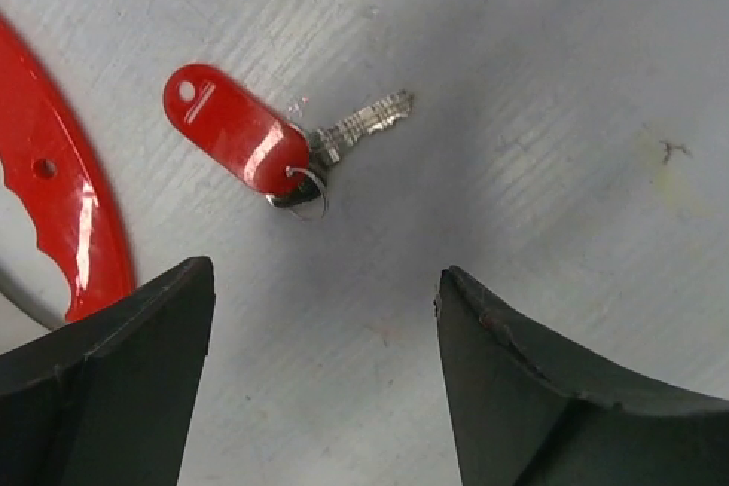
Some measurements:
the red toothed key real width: 2.2 cm
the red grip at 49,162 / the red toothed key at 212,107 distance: 5.8 cm
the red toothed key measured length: 4.9 cm
